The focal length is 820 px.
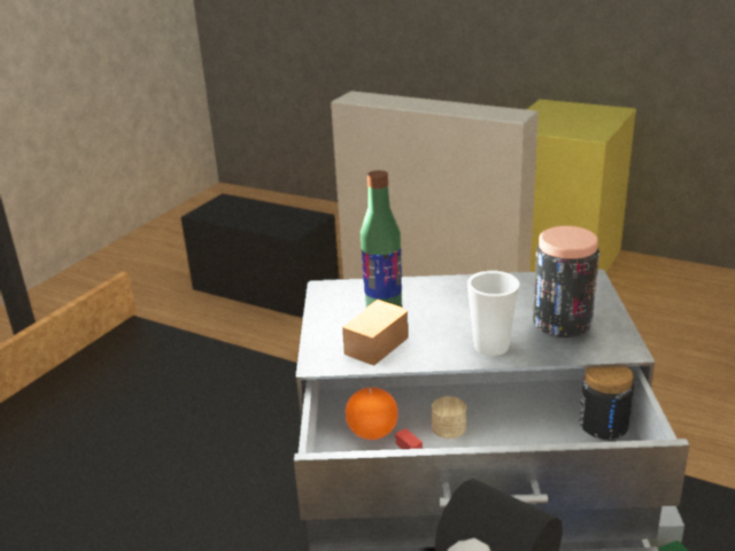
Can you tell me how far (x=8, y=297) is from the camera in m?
2.744

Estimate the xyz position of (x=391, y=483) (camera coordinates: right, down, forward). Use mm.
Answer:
(29, 259, 1024)

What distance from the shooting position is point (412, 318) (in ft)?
4.176

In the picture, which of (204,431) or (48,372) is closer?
(204,431)

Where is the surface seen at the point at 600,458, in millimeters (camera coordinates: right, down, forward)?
(284, 224, 1006)

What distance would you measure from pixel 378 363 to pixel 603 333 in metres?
0.336

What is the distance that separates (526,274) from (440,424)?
34.1 centimetres

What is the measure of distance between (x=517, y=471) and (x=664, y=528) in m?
0.516

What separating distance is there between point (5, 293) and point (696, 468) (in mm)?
2299

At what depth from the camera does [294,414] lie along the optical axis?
178.6 centimetres

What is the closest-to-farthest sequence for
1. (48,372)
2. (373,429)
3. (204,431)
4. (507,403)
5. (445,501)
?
(445,501) → (373,429) → (507,403) → (204,431) → (48,372)

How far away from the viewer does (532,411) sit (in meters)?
1.224

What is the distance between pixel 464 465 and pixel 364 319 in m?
0.272

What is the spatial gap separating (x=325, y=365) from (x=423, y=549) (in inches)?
13.76

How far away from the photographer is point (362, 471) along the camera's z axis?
3.328 feet

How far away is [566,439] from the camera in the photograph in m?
1.165

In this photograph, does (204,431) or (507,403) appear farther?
(204,431)

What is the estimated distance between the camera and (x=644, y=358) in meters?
1.148

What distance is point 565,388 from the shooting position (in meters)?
1.270

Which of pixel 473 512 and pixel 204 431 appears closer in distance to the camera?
pixel 473 512

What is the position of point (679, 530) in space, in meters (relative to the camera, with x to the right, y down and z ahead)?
(0.524, 0.429, 1.383)

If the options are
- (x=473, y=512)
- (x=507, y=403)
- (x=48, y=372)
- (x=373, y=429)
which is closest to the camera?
(x=473, y=512)

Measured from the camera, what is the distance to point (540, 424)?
1197 mm
